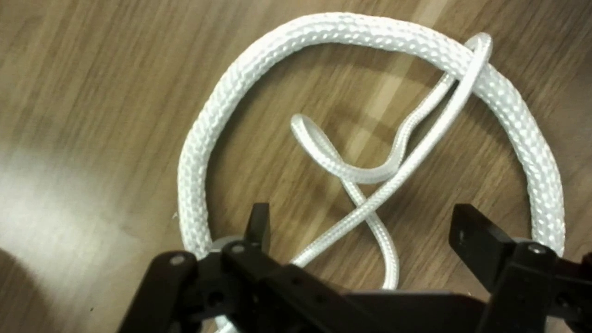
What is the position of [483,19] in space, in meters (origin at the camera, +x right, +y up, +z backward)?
(0.096, 0.077, -0.175)

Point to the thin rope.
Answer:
(368, 208)

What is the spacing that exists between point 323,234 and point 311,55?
95 millimetres

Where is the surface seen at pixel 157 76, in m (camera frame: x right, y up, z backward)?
(-0.074, 0.048, -0.179)

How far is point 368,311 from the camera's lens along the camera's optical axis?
0.08 metres

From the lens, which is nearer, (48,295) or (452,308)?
(452,308)

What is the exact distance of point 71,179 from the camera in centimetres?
18.5

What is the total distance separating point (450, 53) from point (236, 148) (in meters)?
0.12

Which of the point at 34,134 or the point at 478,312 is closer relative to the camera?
the point at 478,312

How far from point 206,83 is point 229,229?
0.08 meters

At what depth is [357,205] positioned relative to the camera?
181 millimetres

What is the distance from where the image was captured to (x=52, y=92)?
0.18 meters

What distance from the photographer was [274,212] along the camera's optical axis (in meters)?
0.18

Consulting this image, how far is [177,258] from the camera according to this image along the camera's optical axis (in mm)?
106

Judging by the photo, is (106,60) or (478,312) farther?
(106,60)

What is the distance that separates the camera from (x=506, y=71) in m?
0.18

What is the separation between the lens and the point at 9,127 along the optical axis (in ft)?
0.60

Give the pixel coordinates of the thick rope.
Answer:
(342,28)

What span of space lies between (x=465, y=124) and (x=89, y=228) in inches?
8.33
